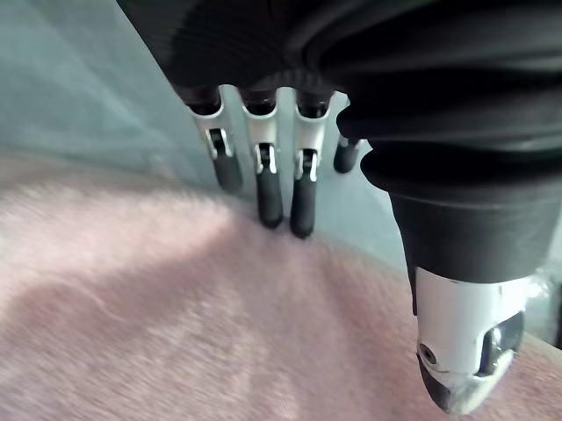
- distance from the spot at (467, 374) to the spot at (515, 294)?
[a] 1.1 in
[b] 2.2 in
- a
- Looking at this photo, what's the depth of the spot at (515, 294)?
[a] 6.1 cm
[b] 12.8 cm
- a
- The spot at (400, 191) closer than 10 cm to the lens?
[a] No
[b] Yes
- b
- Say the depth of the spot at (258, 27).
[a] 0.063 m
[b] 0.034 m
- a
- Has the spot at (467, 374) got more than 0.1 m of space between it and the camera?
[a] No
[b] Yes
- a
